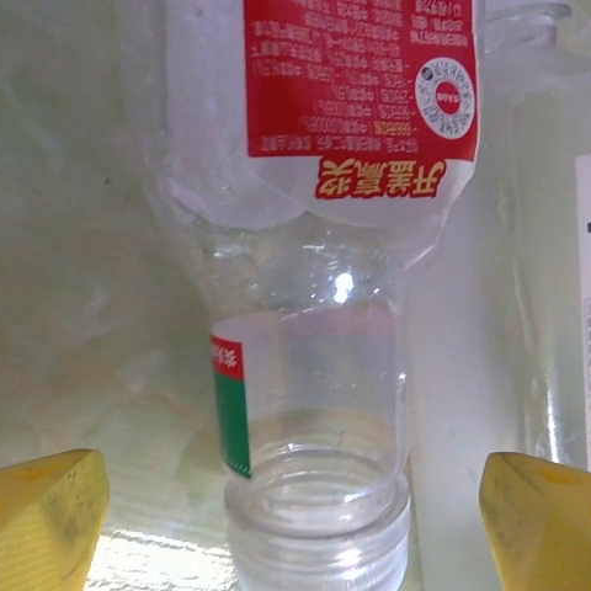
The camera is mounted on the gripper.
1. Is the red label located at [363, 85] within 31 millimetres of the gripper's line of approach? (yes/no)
No.
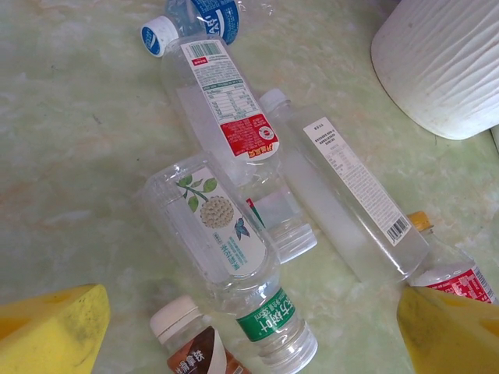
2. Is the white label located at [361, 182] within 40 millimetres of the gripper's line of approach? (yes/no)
No.
